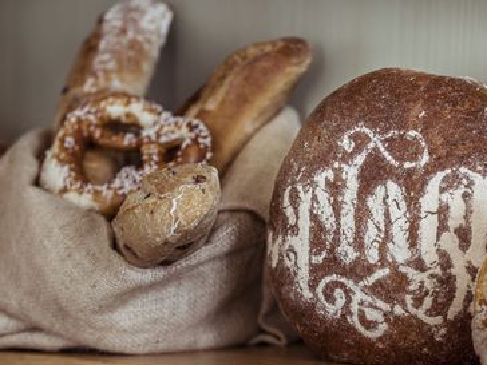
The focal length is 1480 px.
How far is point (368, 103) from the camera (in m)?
1.320
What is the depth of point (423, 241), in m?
1.287
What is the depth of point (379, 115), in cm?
131.1
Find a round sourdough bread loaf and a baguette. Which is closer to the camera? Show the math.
Round sourdough bread loaf: at (395, 215), depth: about 129.4 cm
Baguette: at (246, 94), depth: about 152.3 cm
Compare the depths: 129.4 < 152.3
Closer to the camera: round sourdough bread loaf
